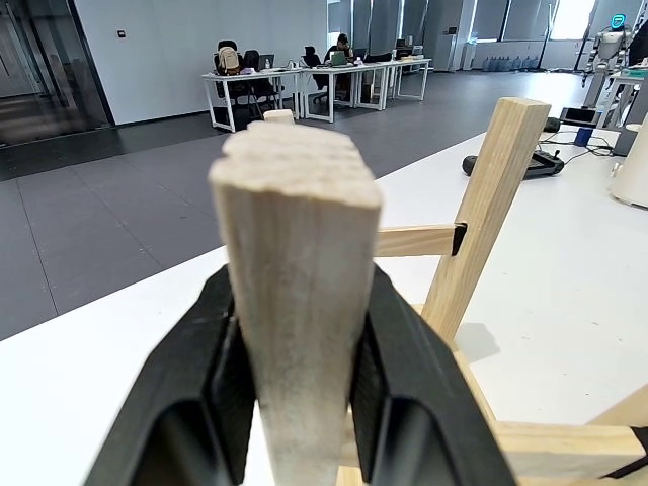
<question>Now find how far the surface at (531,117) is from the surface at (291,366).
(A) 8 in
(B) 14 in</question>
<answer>(A) 8 in</answer>
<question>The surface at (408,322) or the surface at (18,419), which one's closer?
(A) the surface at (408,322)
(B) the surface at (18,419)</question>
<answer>(A) the surface at (408,322)</answer>
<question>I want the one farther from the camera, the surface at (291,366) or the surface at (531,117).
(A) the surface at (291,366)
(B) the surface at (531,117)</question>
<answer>(B) the surface at (531,117)</answer>
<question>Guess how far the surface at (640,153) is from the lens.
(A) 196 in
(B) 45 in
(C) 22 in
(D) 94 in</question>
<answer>(C) 22 in</answer>
